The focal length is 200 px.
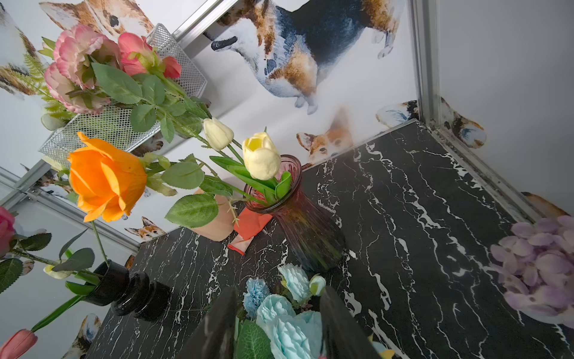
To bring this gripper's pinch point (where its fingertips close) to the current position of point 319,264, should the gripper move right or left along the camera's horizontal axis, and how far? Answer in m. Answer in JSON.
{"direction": "right", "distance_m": 0.073}

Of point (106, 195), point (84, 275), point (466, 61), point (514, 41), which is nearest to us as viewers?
point (106, 195)

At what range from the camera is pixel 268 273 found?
0.46 metres

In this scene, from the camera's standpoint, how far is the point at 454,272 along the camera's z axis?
0.29 meters

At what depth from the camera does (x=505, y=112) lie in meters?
0.32

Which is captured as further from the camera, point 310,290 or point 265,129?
point 265,129

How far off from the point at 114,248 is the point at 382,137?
108.7 centimetres

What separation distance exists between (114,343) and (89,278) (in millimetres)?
293

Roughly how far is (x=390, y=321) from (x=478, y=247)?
16.5cm

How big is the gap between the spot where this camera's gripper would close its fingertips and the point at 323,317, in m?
0.02

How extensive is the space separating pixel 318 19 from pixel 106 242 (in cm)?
105.1

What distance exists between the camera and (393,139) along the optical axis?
1.652 feet

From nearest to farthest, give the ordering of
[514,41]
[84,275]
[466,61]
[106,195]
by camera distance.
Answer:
[106,195] → [514,41] → [466,61] → [84,275]

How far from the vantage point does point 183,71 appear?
0.39 meters

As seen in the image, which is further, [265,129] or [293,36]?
[265,129]

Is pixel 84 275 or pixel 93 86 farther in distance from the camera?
pixel 84 275

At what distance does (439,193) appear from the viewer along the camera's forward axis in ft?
1.22

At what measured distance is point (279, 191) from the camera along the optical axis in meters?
0.26

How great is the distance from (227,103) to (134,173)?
15.07 inches

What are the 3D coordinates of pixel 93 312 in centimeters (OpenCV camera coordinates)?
(-67.9, 44.4, 73.2)

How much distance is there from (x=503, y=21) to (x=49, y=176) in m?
1.15

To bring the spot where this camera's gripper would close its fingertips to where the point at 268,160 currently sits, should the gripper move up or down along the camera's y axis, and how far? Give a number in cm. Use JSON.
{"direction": "up", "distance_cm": 6.8}

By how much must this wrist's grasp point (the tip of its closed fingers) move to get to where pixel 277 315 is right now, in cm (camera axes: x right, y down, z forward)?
(-0.3, 14.6, 22.2)

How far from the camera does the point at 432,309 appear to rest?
282 millimetres

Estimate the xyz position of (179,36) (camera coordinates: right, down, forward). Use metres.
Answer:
(-0.196, -0.269, 0.398)

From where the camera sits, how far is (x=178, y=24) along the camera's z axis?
16.33 inches

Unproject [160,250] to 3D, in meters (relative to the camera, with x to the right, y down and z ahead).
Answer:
(-0.450, 0.246, 0.768)
